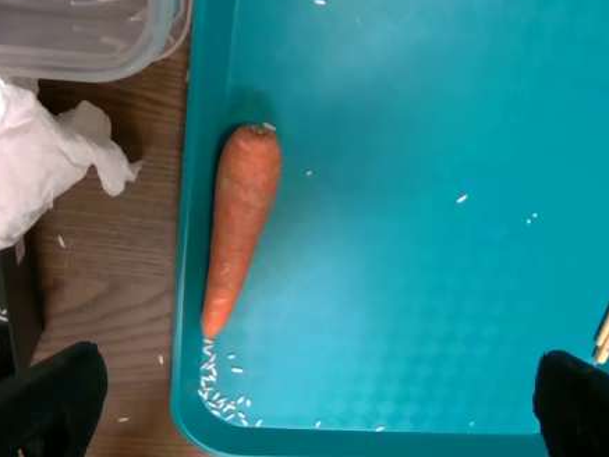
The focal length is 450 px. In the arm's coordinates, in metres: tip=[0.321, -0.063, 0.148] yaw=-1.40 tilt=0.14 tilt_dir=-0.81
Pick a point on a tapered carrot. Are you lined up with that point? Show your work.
Tapered carrot: pixel (251, 165)
Where the gripper would land: (285, 164)
Gap right in the picture: about -0.017 m
Gap up in the picture: about 0.008 m
Picture right, in the arm's axes = (cos(yaw), sin(yaw)) = (cos(-1.40), sin(-1.40)) = (0.170, -0.985)
Picture up, in the arm's axes = (-sin(yaw), cos(yaw)) = (0.985, 0.170)
Move = gap right * picture right + gap up * picture up = -0.017 * (0.170, -0.985) + 0.008 * (0.985, 0.170) = (0.005, 0.018) m
Goal = tip + move = (0.321, -0.063) + (0.005, 0.018) = (0.326, -0.045) m
Length of the move = sqrt(0.005^2 + 0.018^2) = 0.019 m
Lined up (within 0.02 m)? 0.019 < 0.02, so yes
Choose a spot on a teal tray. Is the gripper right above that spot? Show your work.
Teal tray: pixel (480, 87)
Where the gripper would land: (285, 164)
Gap right in the picture: about 0.099 m
Gap up in the picture: about 0.039 m
Picture right, in the arm's axes = (cos(yaw), sin(yaw)) = (cos(-1.40), sin(-1.40)) = (0.170, -0.985)
Picture up, in the arm's axes = (-sin(yaw), cos(yaw)) = (0.985, 0.170)
Move = gap right * picture right + gap up * picture up = 0.099 * (0.170, -0.985) + 0.039 * (0.985, 0.170) = (0.055, -0.091) m
Goal = tip + move = (0.321, -0.063) + (0.055, -0.091) = (0.376, -0.154) m
Length of the move = sqrt(0.055^2 + (-0.091)^2) = 0.106 m
Lined up (within 0.02 m)? 0.106 >= 0.02, so no
